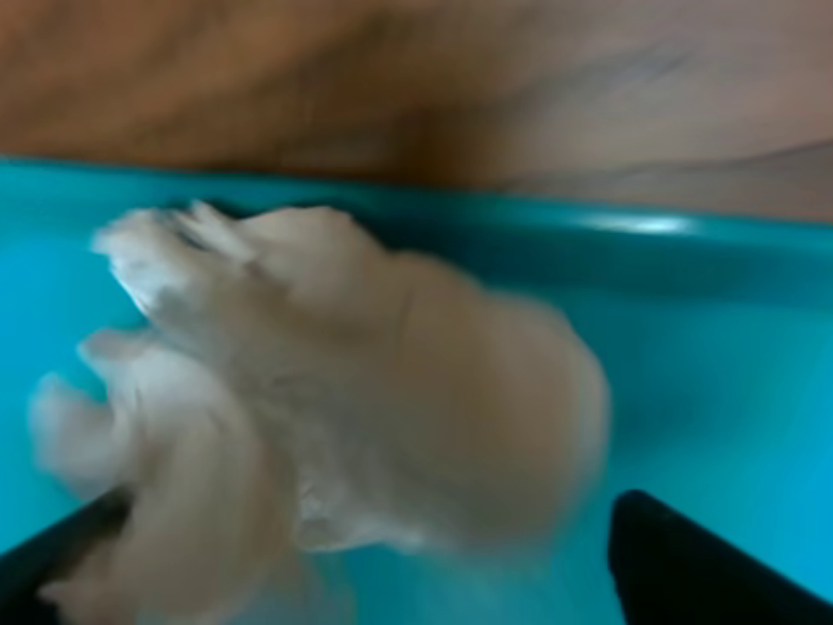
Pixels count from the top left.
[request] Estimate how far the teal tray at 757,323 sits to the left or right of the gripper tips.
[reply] From here, 6.7 cm right.
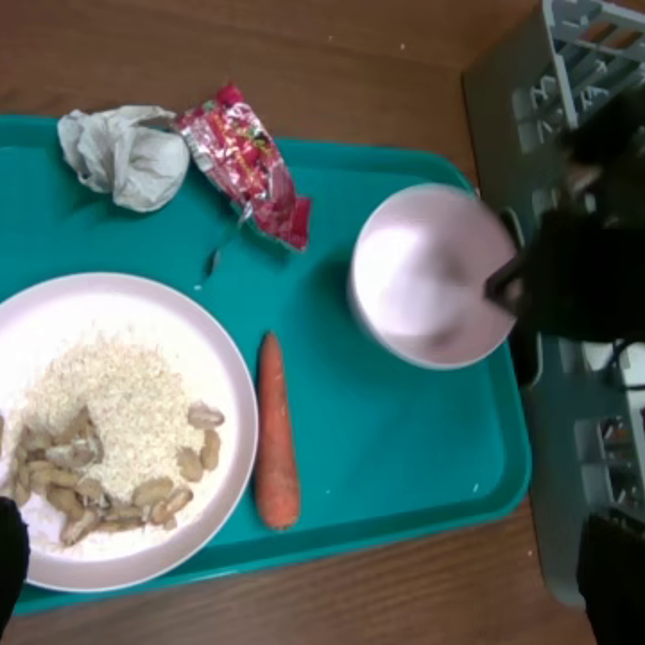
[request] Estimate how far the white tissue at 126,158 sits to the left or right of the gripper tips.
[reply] From here, 11.0 cm left.
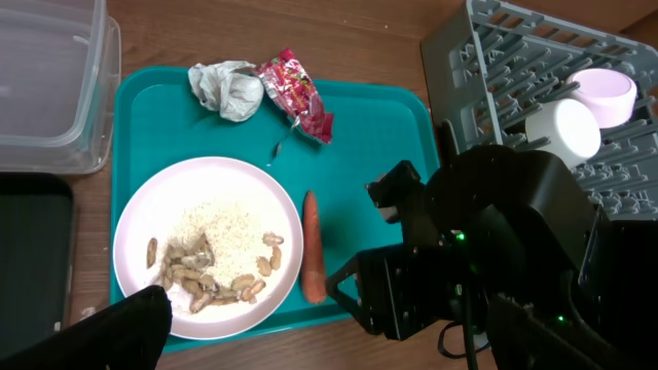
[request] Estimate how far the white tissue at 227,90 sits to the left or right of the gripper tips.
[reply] From here, 11.0 cm left.
